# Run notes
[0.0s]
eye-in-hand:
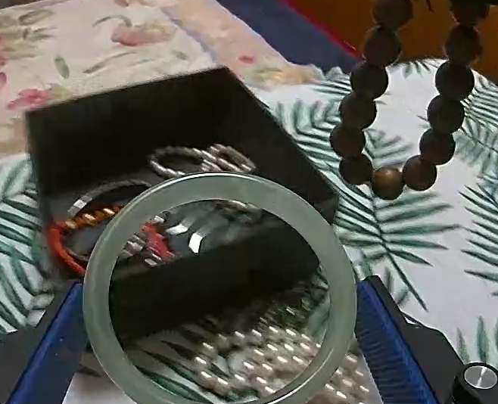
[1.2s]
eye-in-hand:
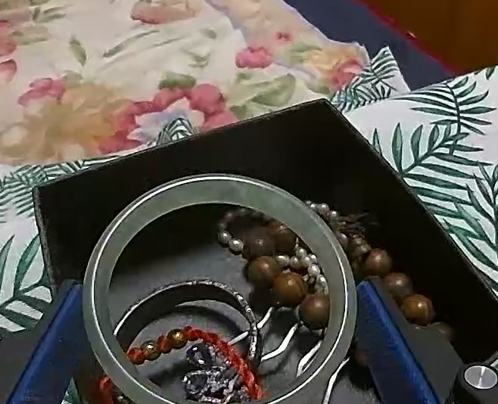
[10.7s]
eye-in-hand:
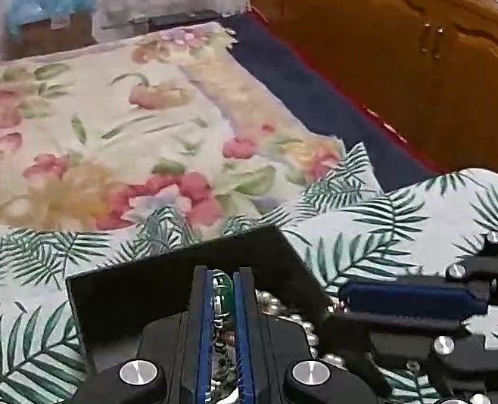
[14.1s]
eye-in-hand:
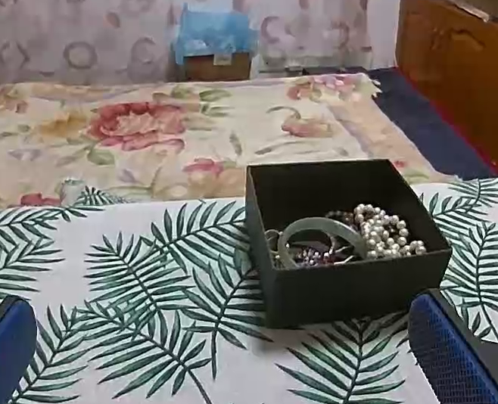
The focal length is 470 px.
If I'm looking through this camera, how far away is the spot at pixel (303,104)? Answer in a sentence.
The depth of the spot at pixel (303,104) is 136.0 cm.
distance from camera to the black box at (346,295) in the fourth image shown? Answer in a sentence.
Along the camera's viewing axis, the black box at (346,295) in the fourth image shown is 30.3 cm out.
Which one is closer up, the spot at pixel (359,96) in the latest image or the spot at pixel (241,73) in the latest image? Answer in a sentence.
From the camera's viewpoint, the closer of the spot at pixel (359,96) in the latest image and the spot at pixel (241,73) in the latest image is the spot at pixel (359,96) in the latest image.
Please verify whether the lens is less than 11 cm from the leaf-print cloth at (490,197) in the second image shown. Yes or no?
no
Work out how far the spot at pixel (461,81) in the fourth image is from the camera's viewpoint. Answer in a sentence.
From where the picture was taken, the spot at pixel (461,81) in the fourth image is about 182.4 cm away.
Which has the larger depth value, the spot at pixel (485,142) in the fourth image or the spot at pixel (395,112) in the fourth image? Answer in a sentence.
Comparing how far the spot at pixel (485,142) in the fourth image and the spot at pixel (395,112) in the fourth image are from the camera, the farther is the spot at pixel (485,142) in the fourth image.
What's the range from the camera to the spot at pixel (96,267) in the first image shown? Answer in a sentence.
From the look of it, the spot at pixel (96,267) in the first image shown is 11.6 cm from the camera.
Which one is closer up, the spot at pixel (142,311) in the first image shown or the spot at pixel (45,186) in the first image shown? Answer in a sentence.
Between the spot at pixel (45,186) in the first image shown and the spot at pixel (142,311) in the first image shown, the nearer to the camera turns out to be the spot at pixel (142,311) in the first image shown.
